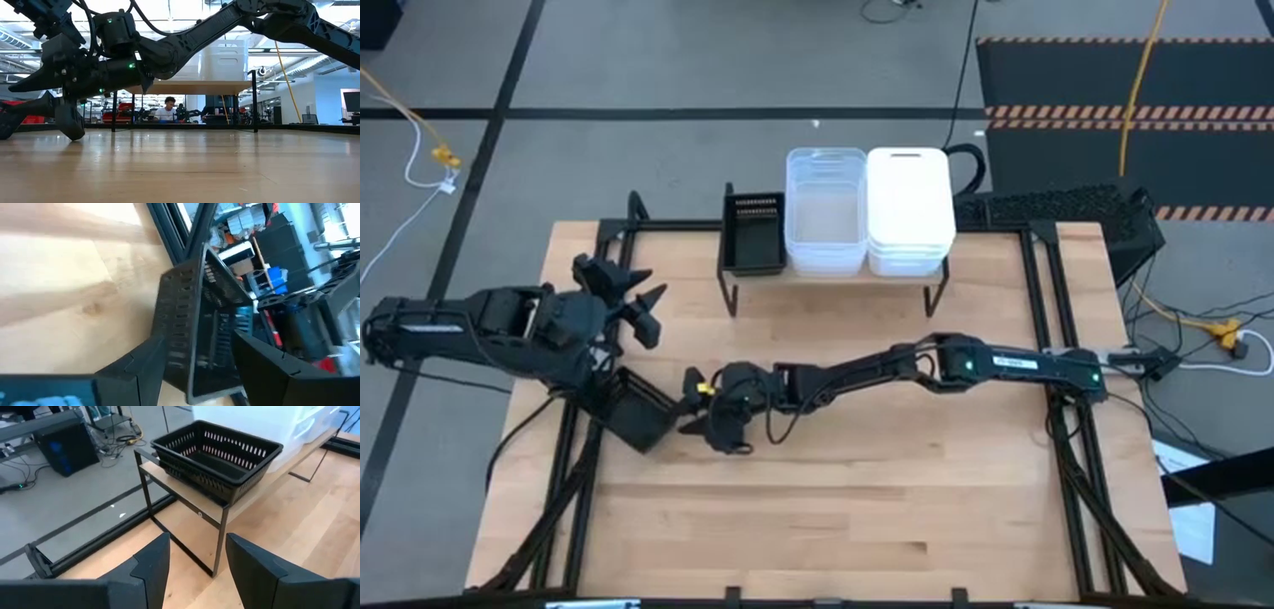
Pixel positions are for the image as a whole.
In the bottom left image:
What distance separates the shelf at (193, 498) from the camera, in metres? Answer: The shelf at (193, 498) sits about 0.265 m away.
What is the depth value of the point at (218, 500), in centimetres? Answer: 21.7 cm, roughly.
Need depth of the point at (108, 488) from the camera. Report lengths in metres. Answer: Roughly 1.916 m from the viewpoint.
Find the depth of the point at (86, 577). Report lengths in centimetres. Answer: Depth: 34.4 cm.
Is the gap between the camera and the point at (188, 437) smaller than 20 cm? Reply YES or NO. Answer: NO
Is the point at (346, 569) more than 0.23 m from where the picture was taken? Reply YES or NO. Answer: YES
